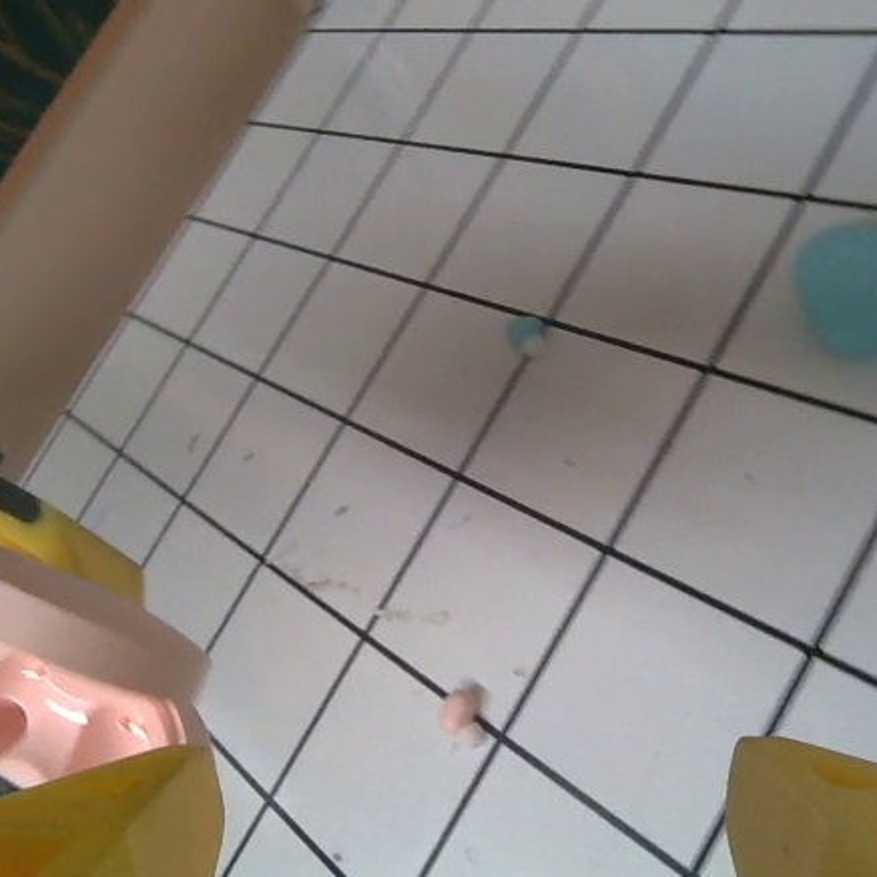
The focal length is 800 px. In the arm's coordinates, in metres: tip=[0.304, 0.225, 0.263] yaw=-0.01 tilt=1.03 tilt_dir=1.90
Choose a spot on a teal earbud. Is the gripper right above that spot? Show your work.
Teal earbud: pixel (524, 334)
Where the gripper would land: (809, 858)
Offset right in the picture ≈ -0.092 m
Offset up in the picture ≈ 0.264 m
Picture right, in the arm's axes = (cos(yaw), sin(yaw)) = (cos(-0.01), sin(-0.01)) = (1.000, -0.010)
Picture up, in the arm's axes = (-sin(yaw), cos(yaw)) = (0.010, 1.000)
Move = offset right × picture right + offset up × picture up = -0.092 × (1.000, -0.010) + 0.264 × (0.010, 1.000) = (-0.089, 0.265) m
Goal = tip + move = (0.304, 0.225) + (-0.089, 0.265) = (0.215, 0.490) m
Distance to move = √((-0.089)² + 0.265²) = 0.280 m
Lined up (within 0.02 m)? 0.280 ≥ 0.02, so no
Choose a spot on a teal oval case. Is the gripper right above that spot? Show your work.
Teal oval case: pixel (853, 287)
Where the gripper would land: (809, 858)
Offset right in the picture ≈ 0.067 m
Offset up in the picture ≈ 0.217 m
Picture right, in the arm's axes = (cos(yaw), sin(yaw)) = (cos(-0.01), sin(-0.01)) = (1.000, -0.010)
Picture up, in the arm's axes = (-sin(yaw), cos(yaw)) = (0.010, 1.000)
Move = offset right × picture right + offset up × picture up = 0.067 × (1.000, -0.010) + 0.217 × (0.010, 1.000) = (0.069, 0.216) m
Goal = tip + move = (0.304, 0.225) + (0.069, 0.216) = (0.373, 0.441) m
Distance to move = √(0.069² + 0.216²) = 0.227 m
Lined up (within 0.02 m)? 0.227 ≥ 0.02, so no
